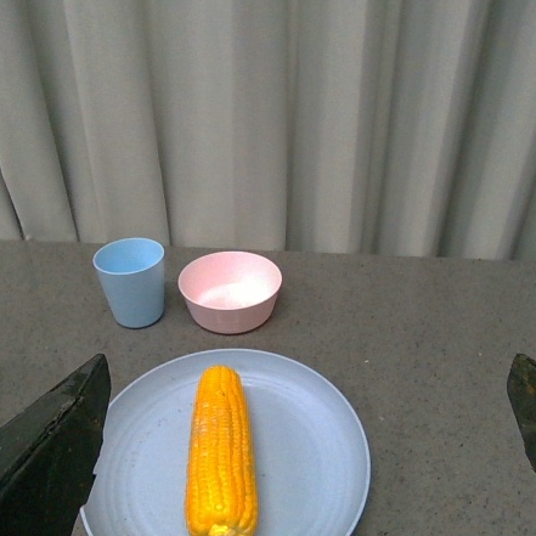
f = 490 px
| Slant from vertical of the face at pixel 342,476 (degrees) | 62° |
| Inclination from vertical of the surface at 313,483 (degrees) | 87° |
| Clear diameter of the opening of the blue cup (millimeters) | 73 millimetres |
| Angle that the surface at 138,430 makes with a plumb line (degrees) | 67° |
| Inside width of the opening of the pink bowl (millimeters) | 114 millimetres |
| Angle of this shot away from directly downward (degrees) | 58° |
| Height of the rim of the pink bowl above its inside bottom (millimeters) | 39 millimetres |
